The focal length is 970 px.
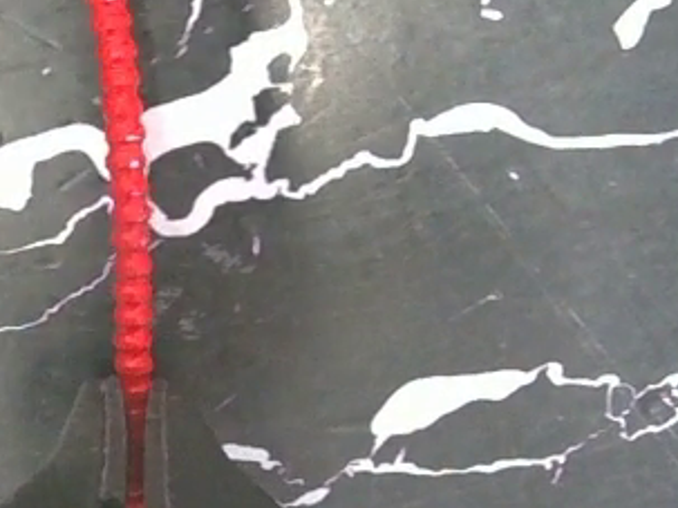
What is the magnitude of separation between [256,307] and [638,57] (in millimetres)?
65

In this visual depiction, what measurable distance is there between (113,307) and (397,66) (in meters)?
0.054

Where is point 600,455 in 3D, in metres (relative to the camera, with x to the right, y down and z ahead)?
(0.042, 0.033, 0.168)

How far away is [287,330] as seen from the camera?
0.494 ft

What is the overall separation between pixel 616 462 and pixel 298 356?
5.7cm

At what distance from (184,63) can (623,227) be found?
0.231ft

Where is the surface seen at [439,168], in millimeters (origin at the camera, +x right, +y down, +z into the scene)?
(14, -12, 147)

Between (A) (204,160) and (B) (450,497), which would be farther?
(B) (450,497)

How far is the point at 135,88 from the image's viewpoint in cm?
13.3

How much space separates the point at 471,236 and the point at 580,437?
4.1 centimetres

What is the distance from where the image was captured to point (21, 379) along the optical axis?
0.474ft

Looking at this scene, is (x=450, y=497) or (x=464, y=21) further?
(x=450, y=497)

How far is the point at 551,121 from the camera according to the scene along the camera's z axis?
148 mm

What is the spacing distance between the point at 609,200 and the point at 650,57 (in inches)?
0.83

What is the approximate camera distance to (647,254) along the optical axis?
15.8 cm

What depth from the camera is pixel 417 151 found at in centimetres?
14.6

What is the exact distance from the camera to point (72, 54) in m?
0.131

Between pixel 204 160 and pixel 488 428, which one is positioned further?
pixel 488 428

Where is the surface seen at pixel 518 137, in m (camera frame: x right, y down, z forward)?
(0.025, -0.017, 0.148)

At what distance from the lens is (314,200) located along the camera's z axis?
14.5 centimetres

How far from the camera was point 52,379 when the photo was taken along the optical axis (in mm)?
145
